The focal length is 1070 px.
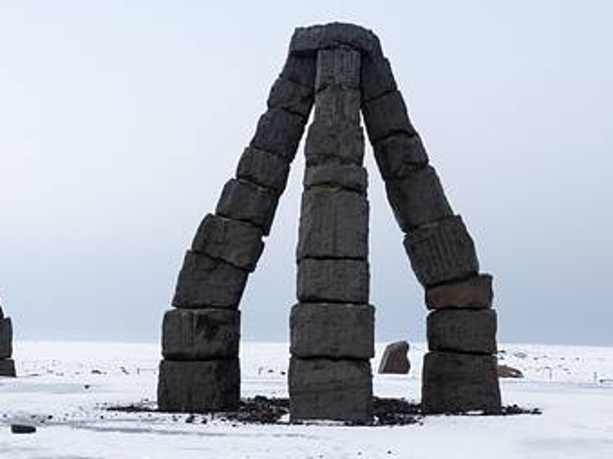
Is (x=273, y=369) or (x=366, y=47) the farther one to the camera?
(x=273, y=369)

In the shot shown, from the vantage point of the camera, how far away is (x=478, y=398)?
15327 mm

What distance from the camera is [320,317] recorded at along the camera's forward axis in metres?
13.6

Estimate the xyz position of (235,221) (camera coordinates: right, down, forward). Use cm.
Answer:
(-104, -12, 1584)

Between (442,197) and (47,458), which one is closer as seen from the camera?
(47,458)

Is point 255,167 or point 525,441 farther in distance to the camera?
point 255,167

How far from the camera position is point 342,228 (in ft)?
45.4

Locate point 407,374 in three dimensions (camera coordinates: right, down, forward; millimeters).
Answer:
(2778, 3987, 29046)

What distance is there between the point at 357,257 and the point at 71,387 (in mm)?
8791

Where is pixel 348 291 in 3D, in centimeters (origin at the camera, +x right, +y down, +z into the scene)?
(54, 80, 1370)

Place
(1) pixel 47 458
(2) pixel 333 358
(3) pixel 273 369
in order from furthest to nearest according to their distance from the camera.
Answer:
(3) pixel 273 369
(2) pixel 333 358
(1) pixel 47 458

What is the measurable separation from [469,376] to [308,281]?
3203 mm

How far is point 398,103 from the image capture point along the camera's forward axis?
16.0 m

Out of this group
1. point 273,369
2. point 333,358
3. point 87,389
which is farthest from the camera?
point 273,369

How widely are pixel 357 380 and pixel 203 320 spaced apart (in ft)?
9.89

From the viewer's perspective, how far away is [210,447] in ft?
35.2

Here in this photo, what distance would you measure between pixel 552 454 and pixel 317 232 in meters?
4.66

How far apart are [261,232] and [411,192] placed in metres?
2.33

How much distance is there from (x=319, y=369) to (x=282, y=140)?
4030 millimetres

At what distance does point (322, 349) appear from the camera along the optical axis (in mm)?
13580

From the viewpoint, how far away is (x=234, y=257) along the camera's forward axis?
51.7 feet

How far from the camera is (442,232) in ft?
51.4

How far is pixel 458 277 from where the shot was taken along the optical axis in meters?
15.5
